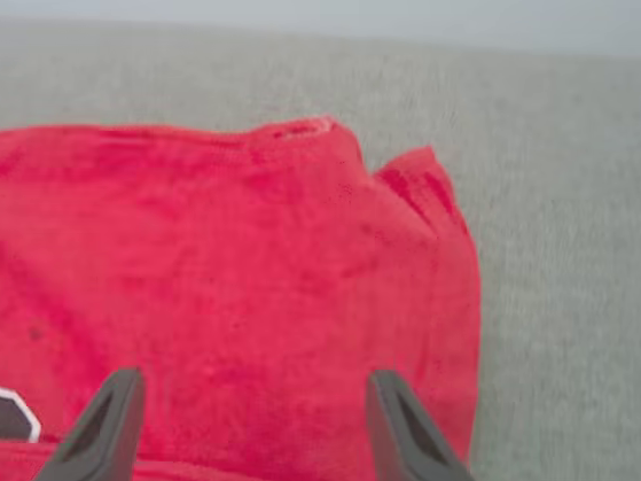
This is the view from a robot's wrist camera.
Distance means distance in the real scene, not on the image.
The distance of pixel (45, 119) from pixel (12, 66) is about 6.2 cm.
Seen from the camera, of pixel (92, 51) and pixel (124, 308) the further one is pixel (92, 51).
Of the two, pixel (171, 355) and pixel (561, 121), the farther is pixel (561, 121).
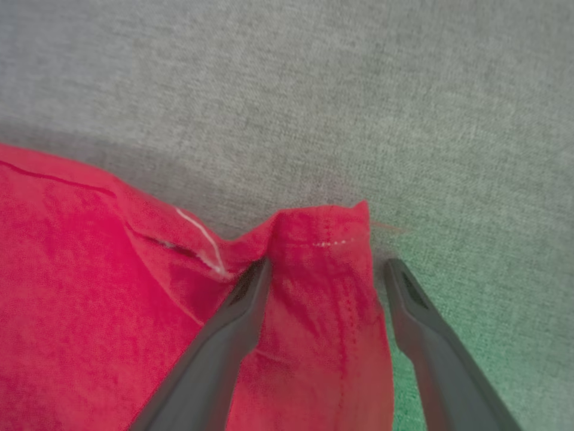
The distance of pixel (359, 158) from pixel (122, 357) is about 10.2 cm.
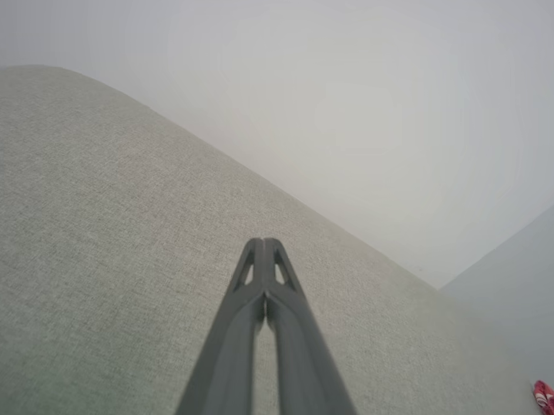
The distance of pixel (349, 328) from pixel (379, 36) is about 49.4 cm.
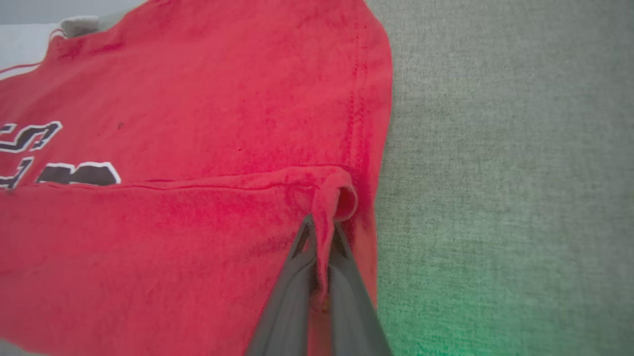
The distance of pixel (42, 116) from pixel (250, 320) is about 23.4 cm.
